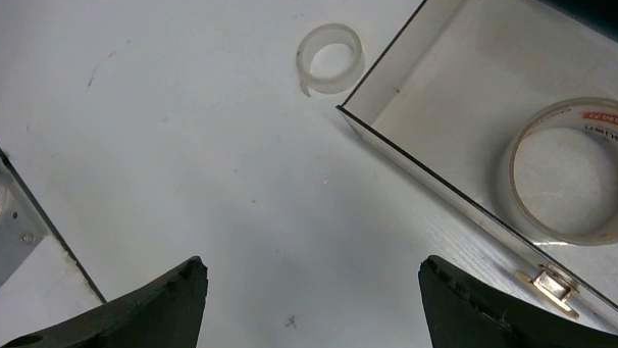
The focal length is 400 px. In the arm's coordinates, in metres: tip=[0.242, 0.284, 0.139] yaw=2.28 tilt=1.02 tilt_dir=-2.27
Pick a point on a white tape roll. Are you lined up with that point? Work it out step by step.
White tape roll: at (328, 34)
Where the gripper would land if lowered straight down: (368, 266)
Gap right in the picture ≈ -0.025 m
Gap up in the picture ≈ 0.185 m
Picture right, in the arm's axes = (cos(yaw), sin(yaw)) = (cos(2.28), sin(2.28)) = (-0.651, 0.759)
Picture up, in the arm's axes = (-sin(yaw), cos(yaw)) = (-0.759, -0.651)
Move = gap right × picture right + gap up × picture up = -0.025 × (-0.651, 0.759) + 0.185 × (-0.759, -0.651) = (-0.124, -0.139) m
Goal = tip + move = (0.242, 0.284) + (-0.124, -0.139) = (0.118, 0.145) m
Length of the move = √((-0.124)² + (-0.139)²) = 0.186 m
Lined up (within 0.02 m)? 0.186 ≥ 0.02, so no
